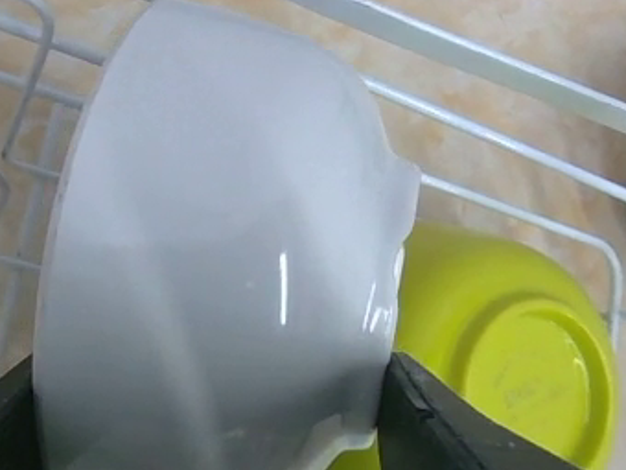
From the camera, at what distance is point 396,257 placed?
0.14 meters

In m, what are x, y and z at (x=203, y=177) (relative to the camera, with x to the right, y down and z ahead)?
(-0.018, -0.009, 0.125)

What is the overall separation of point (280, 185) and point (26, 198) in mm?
141

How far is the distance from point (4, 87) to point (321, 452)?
16.5cm

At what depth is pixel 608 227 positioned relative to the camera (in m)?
0.37

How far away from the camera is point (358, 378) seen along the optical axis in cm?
13.6

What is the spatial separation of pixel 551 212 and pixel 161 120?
0.26m

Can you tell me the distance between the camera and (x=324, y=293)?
129mm

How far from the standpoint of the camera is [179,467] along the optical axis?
0.13m

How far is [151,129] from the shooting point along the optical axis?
0.13 meters

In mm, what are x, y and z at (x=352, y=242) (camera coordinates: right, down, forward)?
(6, 1, 134)

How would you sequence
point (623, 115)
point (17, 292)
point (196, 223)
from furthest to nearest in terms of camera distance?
point (17, 292) > point (623, 115) > point (196, 223)

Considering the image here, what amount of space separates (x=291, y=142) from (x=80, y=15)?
6.16 inches

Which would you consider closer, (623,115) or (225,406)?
(225,406)

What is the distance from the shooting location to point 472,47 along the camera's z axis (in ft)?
0.61

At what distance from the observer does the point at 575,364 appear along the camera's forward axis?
24.5cm

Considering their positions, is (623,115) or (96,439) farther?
(623,115)

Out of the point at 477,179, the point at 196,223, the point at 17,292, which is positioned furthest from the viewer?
the point at 477,179

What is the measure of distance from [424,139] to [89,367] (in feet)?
0.74

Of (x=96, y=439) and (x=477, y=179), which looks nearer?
(x=96, y=439)

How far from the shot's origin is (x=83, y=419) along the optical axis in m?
0.12

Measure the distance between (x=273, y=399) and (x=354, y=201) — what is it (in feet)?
0.12

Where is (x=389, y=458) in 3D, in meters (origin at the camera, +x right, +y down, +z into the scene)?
(0.013, 0.038, 0.137)
